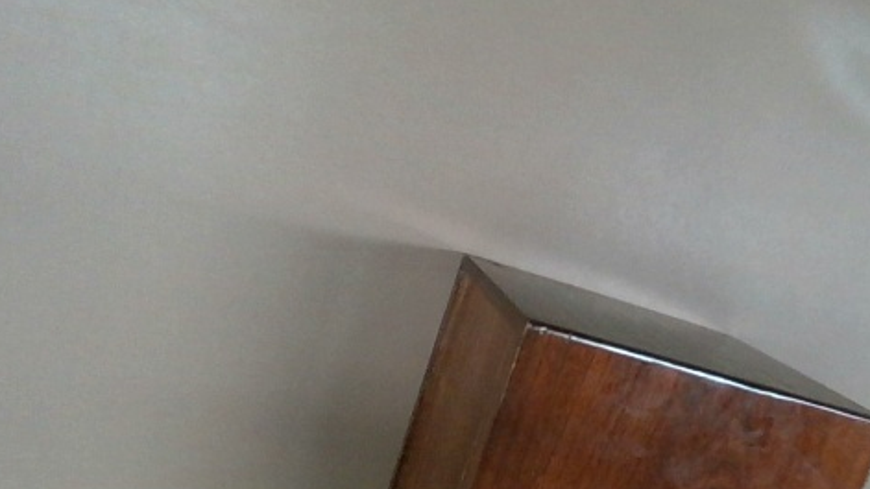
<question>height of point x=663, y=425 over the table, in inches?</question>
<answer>approx. 8.4 in</answer>
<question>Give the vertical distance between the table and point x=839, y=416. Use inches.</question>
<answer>approx. 8.4 in</answer>
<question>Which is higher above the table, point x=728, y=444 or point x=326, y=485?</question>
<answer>point x=728, y=444</answer>
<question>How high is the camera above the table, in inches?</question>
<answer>approx. 22.6 in</answer>
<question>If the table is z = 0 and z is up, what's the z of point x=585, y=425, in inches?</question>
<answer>approx. 8.4 in</answer>
